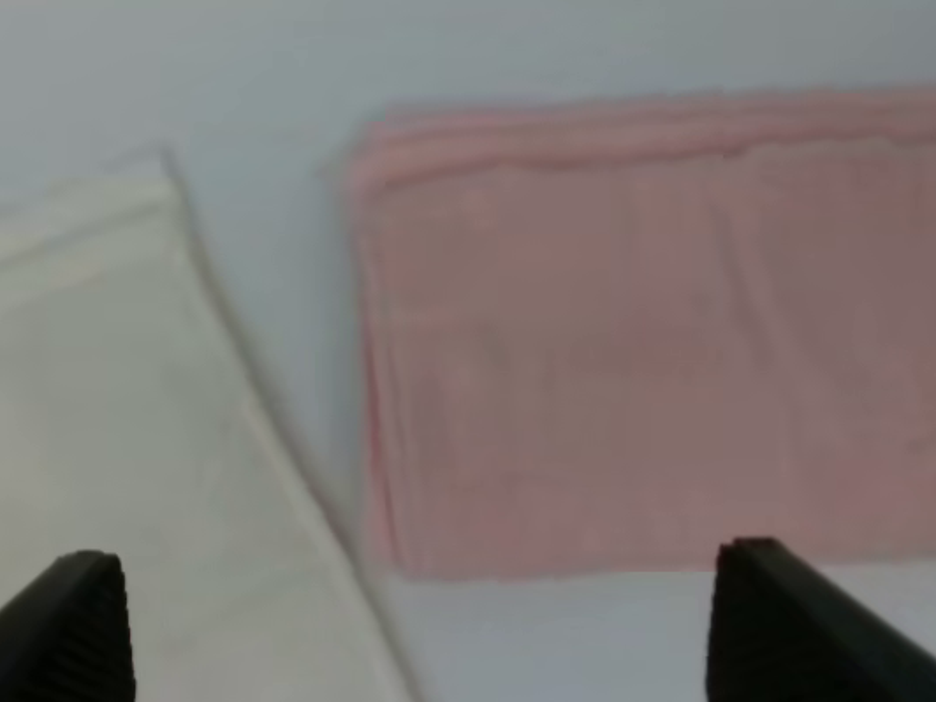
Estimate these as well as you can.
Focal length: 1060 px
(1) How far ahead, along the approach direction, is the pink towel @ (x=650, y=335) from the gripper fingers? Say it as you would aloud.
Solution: six inches
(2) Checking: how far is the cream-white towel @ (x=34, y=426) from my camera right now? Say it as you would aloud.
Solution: eleven inches
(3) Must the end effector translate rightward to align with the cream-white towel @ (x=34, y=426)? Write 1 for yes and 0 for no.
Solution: 0
